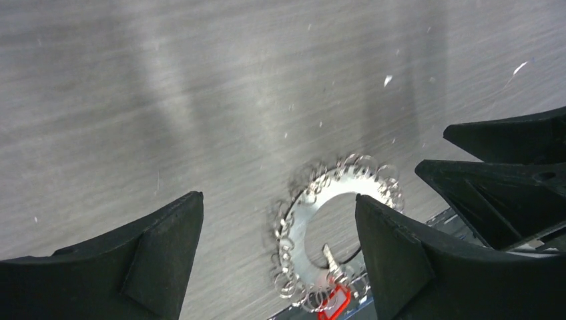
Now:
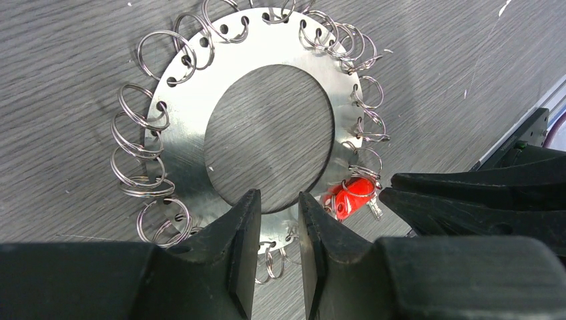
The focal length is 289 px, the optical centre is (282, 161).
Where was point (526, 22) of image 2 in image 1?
[537, 83]
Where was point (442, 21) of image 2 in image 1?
[471, 69]
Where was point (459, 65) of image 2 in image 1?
[481, 101]
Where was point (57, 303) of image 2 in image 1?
on the gripper
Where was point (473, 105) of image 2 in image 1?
hidden
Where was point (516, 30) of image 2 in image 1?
[528, 87]
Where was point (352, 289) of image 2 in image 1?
on the gripper
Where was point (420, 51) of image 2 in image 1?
[453, 85]
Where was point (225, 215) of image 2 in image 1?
on the gripper
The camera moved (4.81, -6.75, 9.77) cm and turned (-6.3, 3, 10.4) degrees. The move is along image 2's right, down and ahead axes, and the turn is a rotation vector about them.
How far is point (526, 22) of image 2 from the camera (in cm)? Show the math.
Same point in image 1: (537, 83)
Lens distortion: small
Corrected for the turn = (537, 83) rotated by (6.3, -3, -10.4) degrees = (501, 8)
Parallax in x = 501 - 526 = -25 px
Pixels from centre = 501 - 282 = 219 px
Depth = (focal length * move right - pixels from centre * move ahead) / parallax = (289 * 4.81 - 219 * 9.77) / (-25) = (1390.09 - 2139.63) / (-25) = -749.54 / (-25) = 30.0 cm
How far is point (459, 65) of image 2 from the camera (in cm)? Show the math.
Same point in image 1: (481, 101)
Lens distortion: small
Corrected for the turn = (481, 101) rotated by (6.3, -3, -10.4) degrees = (449, 36)
Parallax in y = 36 - 65 = -29 px
Pixels from centre = 36 - 161 = -125 px
Depth = (focal length * move down - pixels from centre * move ahead) / parallax = (289 * (-6.75) - (-125) * 9.77) / (-29) = (-1950.75 - (-1221.25)) / (-29) = -729.5 / (-29) = 25.2 cm
